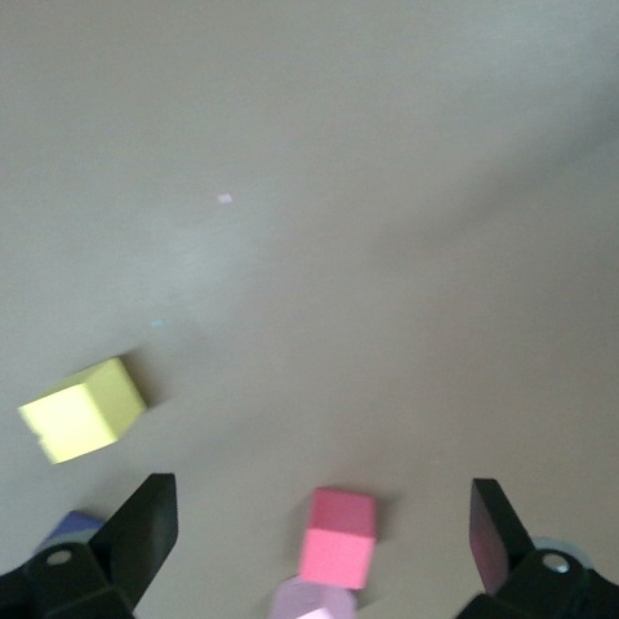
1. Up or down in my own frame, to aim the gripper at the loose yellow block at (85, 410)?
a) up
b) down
b)
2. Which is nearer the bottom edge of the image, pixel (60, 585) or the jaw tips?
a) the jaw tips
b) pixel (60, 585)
b)
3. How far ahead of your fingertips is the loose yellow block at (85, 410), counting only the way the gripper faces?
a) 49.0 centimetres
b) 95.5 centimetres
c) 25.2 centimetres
c)
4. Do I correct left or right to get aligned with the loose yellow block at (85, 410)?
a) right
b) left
b)
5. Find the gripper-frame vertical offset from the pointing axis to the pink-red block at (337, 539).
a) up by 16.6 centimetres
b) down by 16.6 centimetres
b)
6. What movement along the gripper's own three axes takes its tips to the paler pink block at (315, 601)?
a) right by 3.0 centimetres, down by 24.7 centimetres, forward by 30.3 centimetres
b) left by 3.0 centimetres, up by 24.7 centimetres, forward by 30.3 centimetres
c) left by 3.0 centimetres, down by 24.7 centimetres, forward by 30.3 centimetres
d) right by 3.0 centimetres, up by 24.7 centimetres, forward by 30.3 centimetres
c)
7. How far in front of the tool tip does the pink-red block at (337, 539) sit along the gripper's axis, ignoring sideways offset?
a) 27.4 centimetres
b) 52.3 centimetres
a)
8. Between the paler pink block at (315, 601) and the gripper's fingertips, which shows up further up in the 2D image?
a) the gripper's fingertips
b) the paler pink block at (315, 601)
a)
